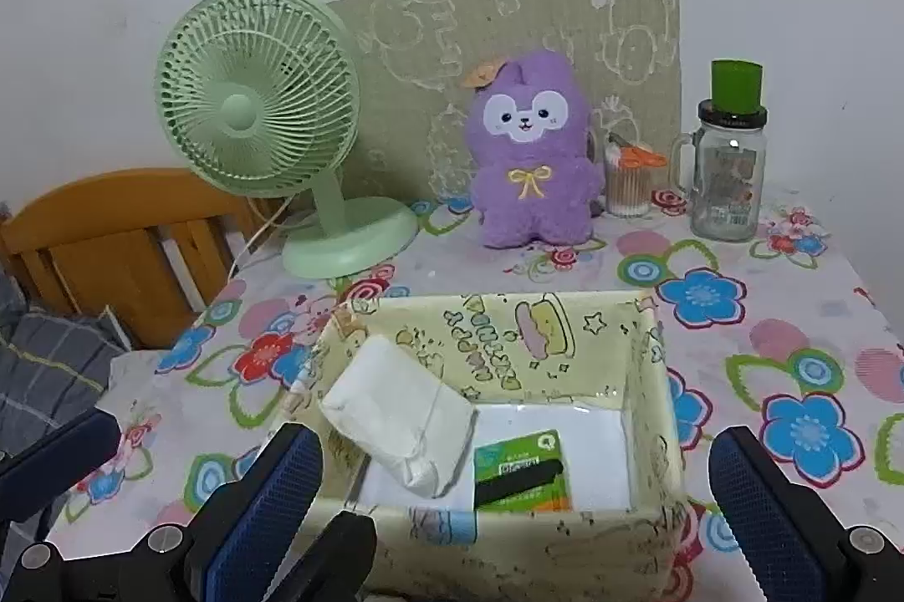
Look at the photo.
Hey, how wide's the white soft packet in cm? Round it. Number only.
9
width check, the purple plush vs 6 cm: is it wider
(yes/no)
Yes
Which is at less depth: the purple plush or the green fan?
green fan
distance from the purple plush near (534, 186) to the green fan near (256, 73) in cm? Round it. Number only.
29
